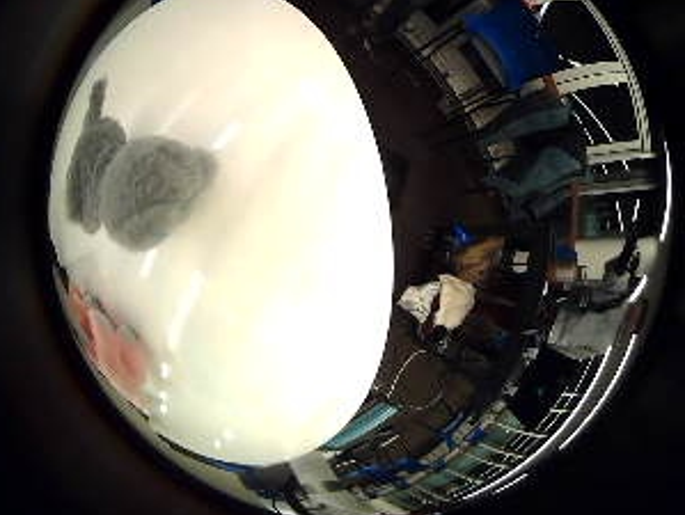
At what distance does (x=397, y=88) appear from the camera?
34.95 inches

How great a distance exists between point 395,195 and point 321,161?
2.421ft

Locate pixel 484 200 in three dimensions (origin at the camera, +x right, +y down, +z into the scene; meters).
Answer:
(1.626, -0.557, 1.477)

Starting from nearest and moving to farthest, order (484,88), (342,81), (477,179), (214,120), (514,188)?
(214,120), (342,81), (514,188), (484,88), (477,179)

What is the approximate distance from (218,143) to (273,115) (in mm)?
54

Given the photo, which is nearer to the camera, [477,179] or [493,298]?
[493,298]

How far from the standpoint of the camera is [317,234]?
15.0cm

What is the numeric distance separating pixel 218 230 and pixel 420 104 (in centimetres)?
173.4

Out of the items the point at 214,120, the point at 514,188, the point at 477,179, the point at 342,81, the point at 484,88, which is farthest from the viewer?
the point at 477,179

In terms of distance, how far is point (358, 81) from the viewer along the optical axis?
0.791m

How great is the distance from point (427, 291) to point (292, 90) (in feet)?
3.478

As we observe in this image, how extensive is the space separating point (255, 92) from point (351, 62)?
1448 mm

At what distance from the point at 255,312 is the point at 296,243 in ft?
0.239

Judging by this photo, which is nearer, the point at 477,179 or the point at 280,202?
the point at 280,202

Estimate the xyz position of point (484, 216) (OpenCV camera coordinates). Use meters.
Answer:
(1.600, -0.369, 1.502)

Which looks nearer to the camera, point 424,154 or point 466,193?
point 424,154

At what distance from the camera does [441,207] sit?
3.927 feet

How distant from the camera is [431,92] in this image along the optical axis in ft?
3.290

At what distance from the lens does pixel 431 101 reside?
102.2 cm

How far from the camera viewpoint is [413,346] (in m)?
1.351

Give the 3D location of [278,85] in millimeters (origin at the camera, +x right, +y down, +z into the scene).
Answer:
(-67, -153, 101)

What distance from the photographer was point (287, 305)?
6.10 inches

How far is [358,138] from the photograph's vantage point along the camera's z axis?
142 mm
